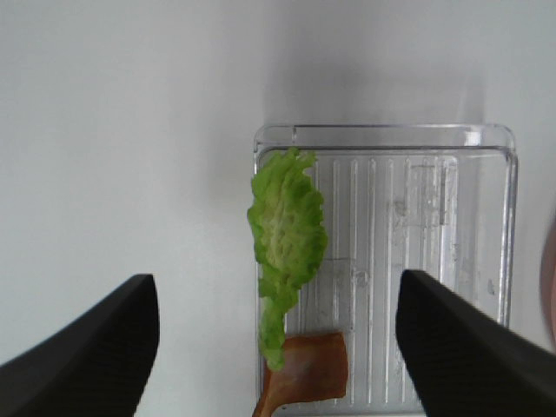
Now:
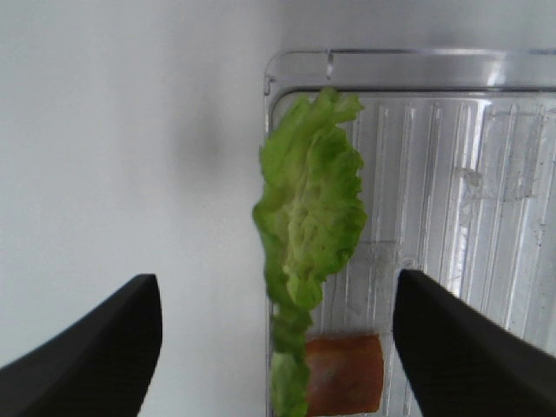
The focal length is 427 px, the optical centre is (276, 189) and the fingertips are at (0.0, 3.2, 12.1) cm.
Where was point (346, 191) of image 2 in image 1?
[312, 220]
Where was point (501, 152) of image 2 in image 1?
[419, 192]
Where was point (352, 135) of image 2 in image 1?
[315, 181]
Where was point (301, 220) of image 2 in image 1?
[280, 238]
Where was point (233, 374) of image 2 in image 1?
[229, 369]
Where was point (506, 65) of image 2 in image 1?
[417, 134]
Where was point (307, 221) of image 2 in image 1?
[285, 239]
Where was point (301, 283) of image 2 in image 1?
[282, 287]
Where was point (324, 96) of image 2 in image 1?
[290, 151]
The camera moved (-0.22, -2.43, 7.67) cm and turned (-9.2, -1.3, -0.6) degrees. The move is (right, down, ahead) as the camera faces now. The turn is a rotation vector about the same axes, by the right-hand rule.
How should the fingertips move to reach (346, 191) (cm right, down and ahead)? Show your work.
In image 1: (312, 220)
Lens distortion: small
With the camera's turn undone = (312, 220) rotated by (9.2, 1.3, 0.6) degrees = (322, 152)
Parallax in y = 152 − 191 = -39 px
Pixels from centre = 152 − 189 = -37 px
Depth = (focal length × move down − pixels from centre × move ahead) / parallax = (427 × (-2.43) − (-37) × 7.67) / (-39) = (-1037.61 − (-283.79)) / (-39) = -753.82 / (-39) = 19.3 cm
Right of the camera = (x − centre x) × depth / focal length = (346 − 276) × 19.3 / 427 = 3.2 cm
Down from the camera = (y − centre y) × depth / focal length = (191 − 189) × 19.3 / 427 = 0.1 cm
From the fingertips = (right, down, depth) − fingertips = (3.2, 0.1, 19.3) − (0.0, 3.2, 12.1) = (3.2, -3.1, 7.2) cm
Between the fingers? no
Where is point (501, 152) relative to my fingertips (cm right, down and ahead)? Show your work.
In image 1: (419, 192)
Lens distortion: small
With the camera's turn undone = (419, 192) rotated by (9.2, 1.3, 0.6) degrees = (432, 124)
Parallax in x = 432 − 501 = -69 px
Pixels from centre = 432 − 276 = 156 px
Depth = (focal length × move right − pixels from centre × move ahead) / parallax = (427 × (-0.22) − 156 × 7.67) / (-69) = (-93.94 − 1196.52) / (-69) = -1290.46 / (-69) = 18.7 cm
Right of the camera ≈ 9.7 cm
Down from the camera ≈ -1.6 cm
From the fingertips = (right, down, depth) − fingertips = (9.7, -1.6, 18.7) − (0.0, 3.2, 12.1) = (9.7, -4.8, 6.6) cm
Between the fingers? no
